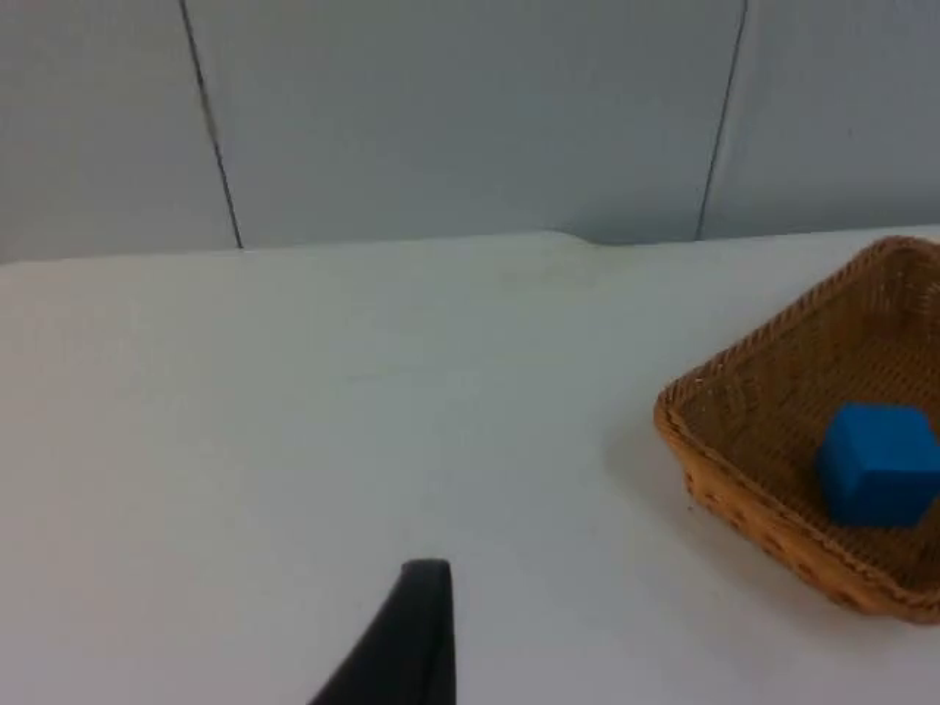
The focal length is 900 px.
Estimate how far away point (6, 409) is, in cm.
61.8
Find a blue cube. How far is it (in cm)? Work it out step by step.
Position in the image: (879, 461)
Edge pixels: (876, 404), (876, 526)
Size in the image = 526 - 404 = 122 px
True size ≈ 7.2 cm
Distance = focal length * true size / size in the image = 900 * 7.2 / 122 = 53.1 cm
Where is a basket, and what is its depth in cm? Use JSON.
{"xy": [736, 441], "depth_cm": 58.9}
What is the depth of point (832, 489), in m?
0.543
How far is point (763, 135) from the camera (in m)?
0.746
